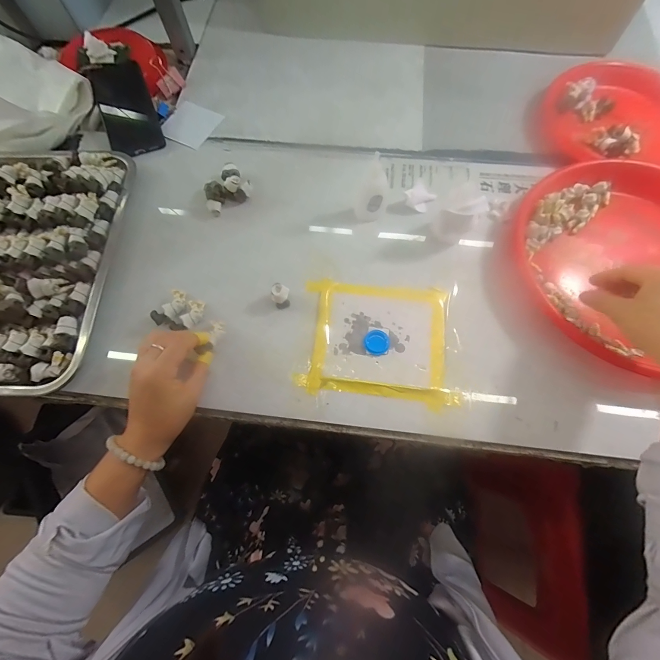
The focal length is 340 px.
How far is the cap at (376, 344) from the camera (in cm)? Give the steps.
Edge pixels: (376, 328), (376, 356)
Actual size ~ 3.3 cm
Size in pixels = 356 - 328 = 28 px
Distance from the camera = focal length * actual size / size in pixels = 340 * 3.3 / 28 = 40.1 cm
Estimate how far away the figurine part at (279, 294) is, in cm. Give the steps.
Edge pixels: (279, 283), (279, 309)
Actual size ~ 3.2 cm
Size in pixels = 309 - 283 = 26 px
Distance from the camera = focal length * actual size / size in pixels = 340 * 3.2 / 26 = 41.8 cm
